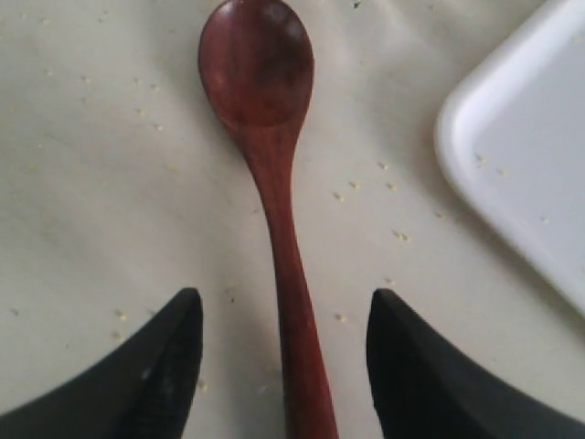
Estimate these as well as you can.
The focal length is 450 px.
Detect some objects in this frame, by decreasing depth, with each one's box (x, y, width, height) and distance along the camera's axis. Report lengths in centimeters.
1. white plastic tray: [436, 0, 149, 314], 18.1 cm
2. brown wooden spoon: [198, 0, 140, 439], 16.4 cm

